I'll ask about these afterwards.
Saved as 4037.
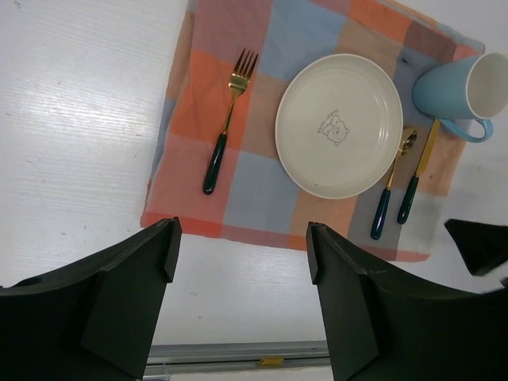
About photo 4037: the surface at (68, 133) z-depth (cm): 36.4
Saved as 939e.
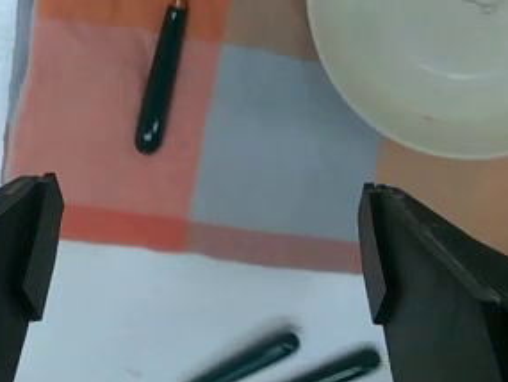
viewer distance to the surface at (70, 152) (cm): 37.7
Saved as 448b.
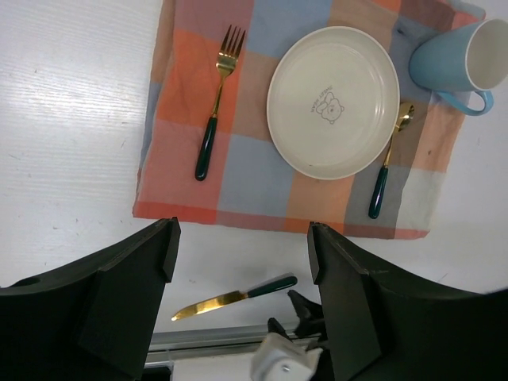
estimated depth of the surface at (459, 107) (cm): 45.5
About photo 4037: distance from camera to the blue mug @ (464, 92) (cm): 38.3
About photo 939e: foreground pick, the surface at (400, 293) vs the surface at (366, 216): surface at (400, 293)
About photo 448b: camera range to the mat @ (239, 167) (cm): 42.1
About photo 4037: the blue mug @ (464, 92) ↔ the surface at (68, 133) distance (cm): 48.5
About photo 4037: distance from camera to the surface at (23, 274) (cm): 38.3
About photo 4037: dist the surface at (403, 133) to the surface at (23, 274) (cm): 56.2
